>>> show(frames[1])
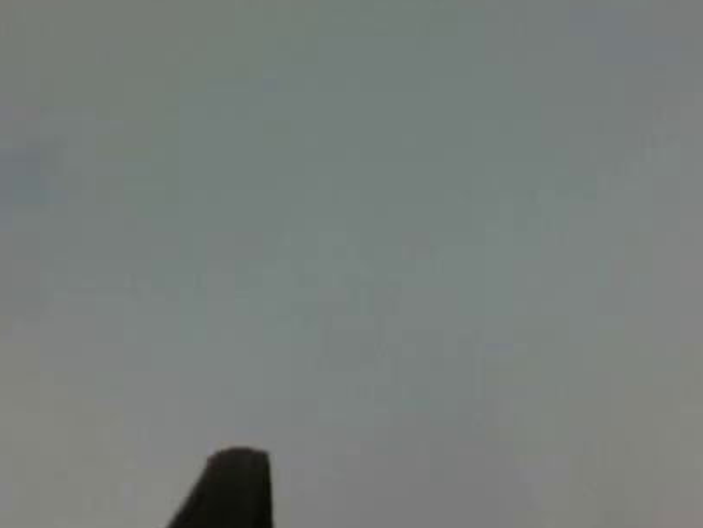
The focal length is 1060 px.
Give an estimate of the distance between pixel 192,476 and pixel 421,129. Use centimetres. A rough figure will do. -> 22cm.
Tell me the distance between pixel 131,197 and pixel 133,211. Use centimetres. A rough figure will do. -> 1cm.
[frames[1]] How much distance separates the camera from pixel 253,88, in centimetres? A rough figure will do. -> 56cm.
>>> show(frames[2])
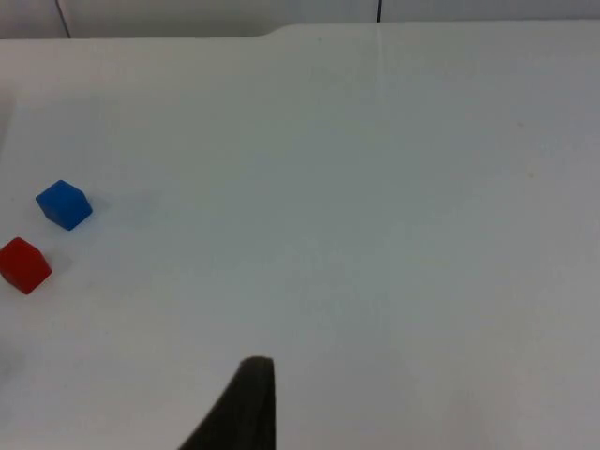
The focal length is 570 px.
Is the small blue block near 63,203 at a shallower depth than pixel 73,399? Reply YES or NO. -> NO.
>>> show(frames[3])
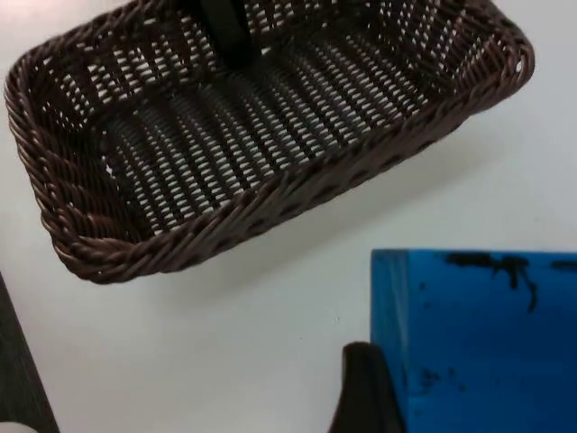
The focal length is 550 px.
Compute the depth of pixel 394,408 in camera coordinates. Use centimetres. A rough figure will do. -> 9cm.
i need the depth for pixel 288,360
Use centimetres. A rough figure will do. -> 44cm.
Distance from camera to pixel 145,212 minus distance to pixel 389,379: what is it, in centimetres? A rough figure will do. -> 37cm.
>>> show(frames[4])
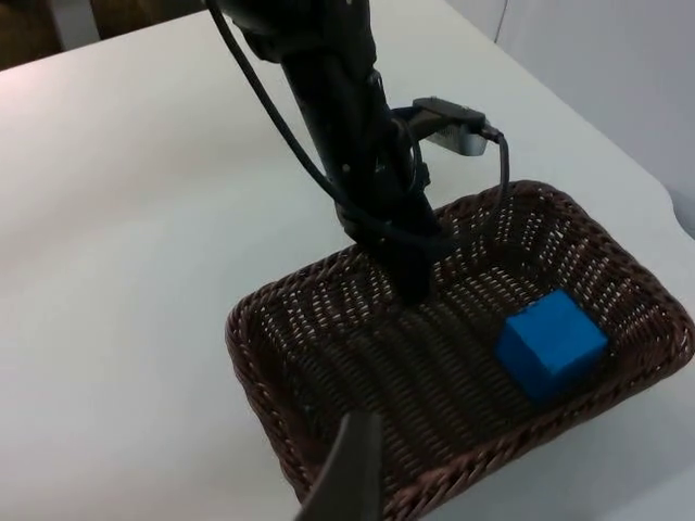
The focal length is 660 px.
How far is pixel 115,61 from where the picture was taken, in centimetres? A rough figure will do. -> 72cm.
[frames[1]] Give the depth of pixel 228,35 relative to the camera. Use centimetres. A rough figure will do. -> 59cm.
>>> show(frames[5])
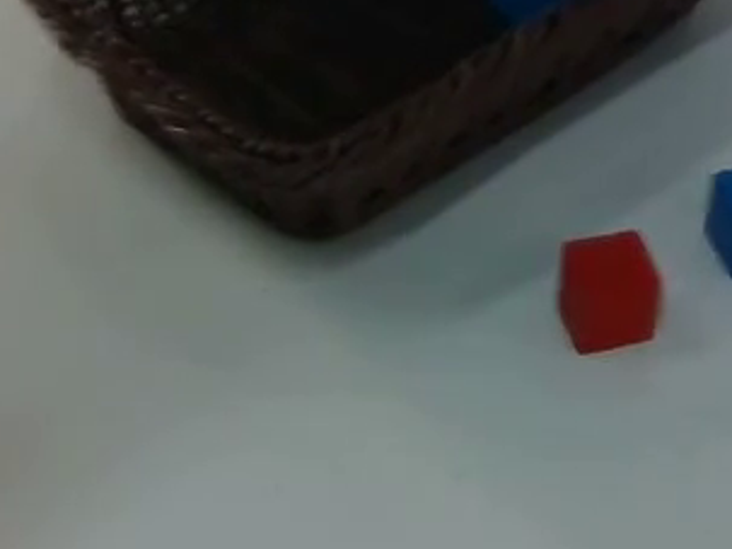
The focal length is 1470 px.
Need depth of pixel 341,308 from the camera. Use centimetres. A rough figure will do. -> 55cm.
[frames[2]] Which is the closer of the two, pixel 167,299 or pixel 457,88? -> Pixel 167,299.
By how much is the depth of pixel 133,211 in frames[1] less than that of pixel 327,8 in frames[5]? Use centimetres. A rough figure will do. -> 16cm.
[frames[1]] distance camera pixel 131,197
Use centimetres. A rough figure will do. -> 52cm.
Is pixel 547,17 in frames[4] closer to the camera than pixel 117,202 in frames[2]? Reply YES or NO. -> NO.
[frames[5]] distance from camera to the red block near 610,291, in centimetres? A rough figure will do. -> 52cm.
